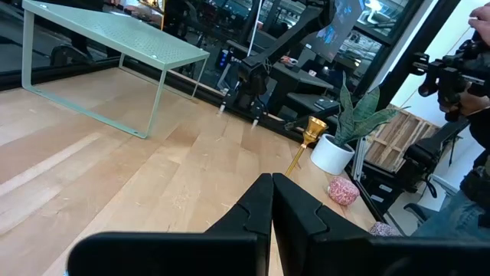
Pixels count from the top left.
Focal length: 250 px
I'm about to grab the pink patterned bowl at pixel (342, 191). How wide is it? 6.0 cm
The gold candle stick holder at pixel (317, 126) and the pink patterned bowl at pixel (342, 191): which is further from the camera? The pink patterned bowl
